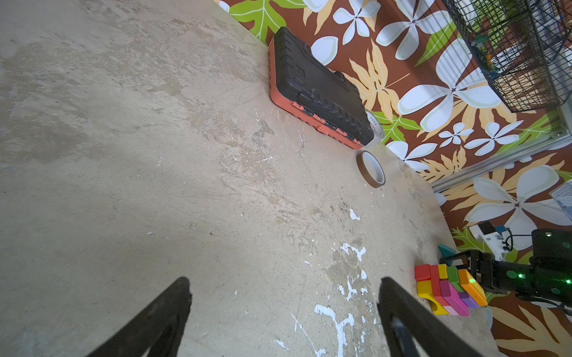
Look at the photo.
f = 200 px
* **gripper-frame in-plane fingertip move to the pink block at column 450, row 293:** right by 11.7 inches, then down by 9.7 inches
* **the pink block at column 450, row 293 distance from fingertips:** 16.5 inches
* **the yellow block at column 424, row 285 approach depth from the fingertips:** 7.9 inches
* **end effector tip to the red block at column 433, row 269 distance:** 17.6 inches
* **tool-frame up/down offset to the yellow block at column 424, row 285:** down by 10.8 inches
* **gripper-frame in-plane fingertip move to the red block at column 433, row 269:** right by 11.9 inches, then down by 9.8 inches
